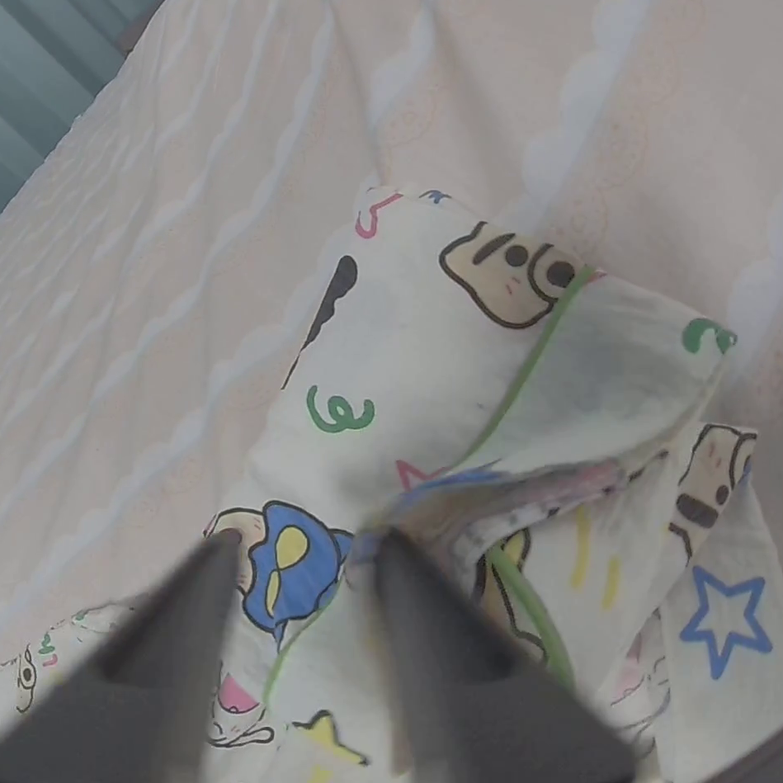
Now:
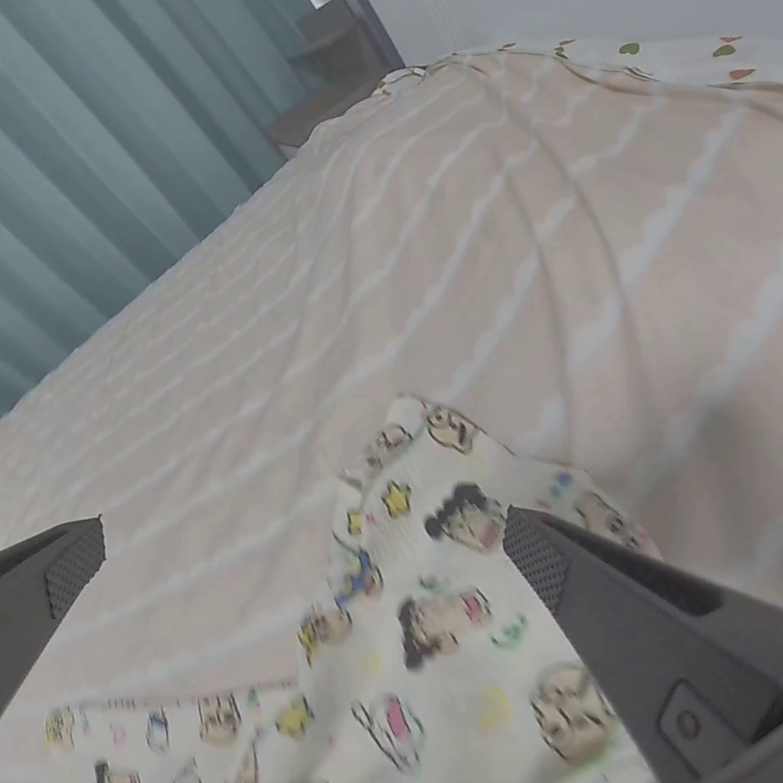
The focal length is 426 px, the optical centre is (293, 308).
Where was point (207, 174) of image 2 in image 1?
[53, 93]
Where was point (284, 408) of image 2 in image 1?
[90, 290]
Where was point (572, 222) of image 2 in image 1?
out of view
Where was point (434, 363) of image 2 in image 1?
[232, 185]
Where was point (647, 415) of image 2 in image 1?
[493, 144]
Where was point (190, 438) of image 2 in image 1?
[9, 353]
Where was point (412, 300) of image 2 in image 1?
[212, 127]
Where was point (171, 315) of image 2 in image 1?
[9, 238]
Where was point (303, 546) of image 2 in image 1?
[96, 442]
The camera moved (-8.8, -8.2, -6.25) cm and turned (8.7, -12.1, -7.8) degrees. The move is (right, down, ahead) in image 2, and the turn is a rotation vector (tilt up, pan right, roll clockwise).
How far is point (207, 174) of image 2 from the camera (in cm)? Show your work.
Same point in image 1: (53, 93)
Lens distortion: too large to triangulate
Depth ~ 124.5 cm
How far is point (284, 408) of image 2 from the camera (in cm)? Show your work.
Same point in image 1: (90, 290)
Lens distortion: too large to triangulate
Depth ~ 43.2 cm
